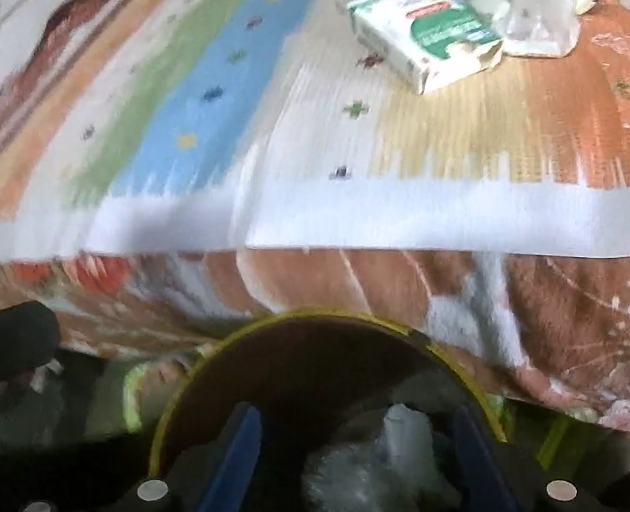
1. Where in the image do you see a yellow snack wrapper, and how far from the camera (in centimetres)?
No yellow snack wrapper in view
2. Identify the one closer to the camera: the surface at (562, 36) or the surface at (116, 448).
surface at (562, 36)
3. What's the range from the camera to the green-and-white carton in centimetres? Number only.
24.8
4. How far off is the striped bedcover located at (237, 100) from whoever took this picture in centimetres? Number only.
33.0
